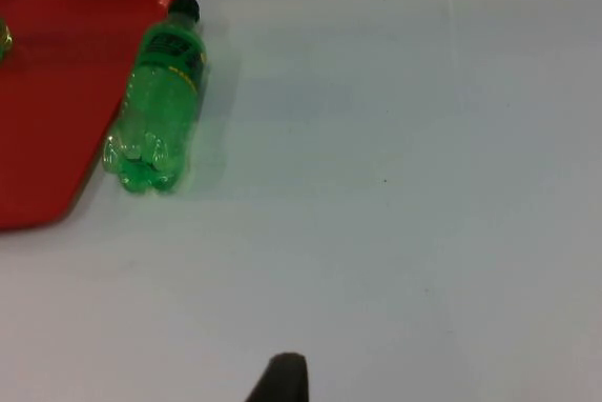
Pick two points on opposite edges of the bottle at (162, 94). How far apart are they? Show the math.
Actual size: about 6.1 cm
Endpoints: (126, 86), (198, 102)
Size in pixels = sqrt((198 - 126)^2 + (102 - 86)^2) = 74 px
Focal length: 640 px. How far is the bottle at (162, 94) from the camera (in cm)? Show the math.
Distance from the camera = focal length * actual size / size in pixels = 640 * 6.1 / 74 = 52.8 cm
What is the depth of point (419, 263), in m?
0.48
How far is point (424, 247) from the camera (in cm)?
48.9
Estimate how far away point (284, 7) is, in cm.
71.1
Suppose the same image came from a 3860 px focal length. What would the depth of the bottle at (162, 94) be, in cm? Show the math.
Distance from the camera = focal length * actual size / size in pixels = 3860 * 6.1 / 74 = 318.2 cm
